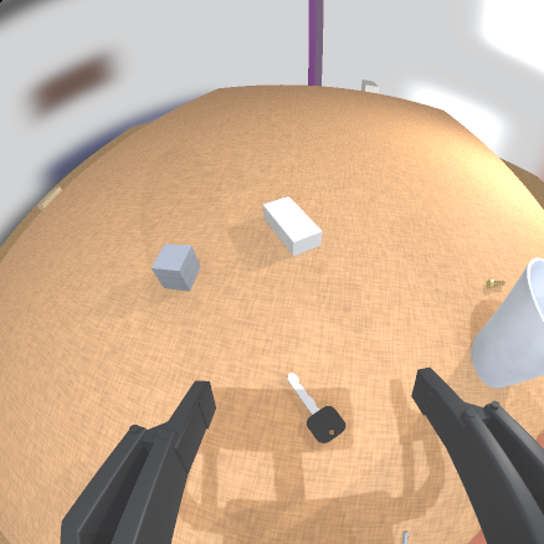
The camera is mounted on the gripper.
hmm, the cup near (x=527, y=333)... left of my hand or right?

Right.

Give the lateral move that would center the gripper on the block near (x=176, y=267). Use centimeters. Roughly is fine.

Left: 11 centimeters.

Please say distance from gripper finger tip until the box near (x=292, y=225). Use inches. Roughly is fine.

6 inches.

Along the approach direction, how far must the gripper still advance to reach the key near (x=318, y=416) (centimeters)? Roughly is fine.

2 centimeters.

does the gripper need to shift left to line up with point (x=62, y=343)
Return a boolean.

True

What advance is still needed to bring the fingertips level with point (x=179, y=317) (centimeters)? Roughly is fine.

8 centimeters.

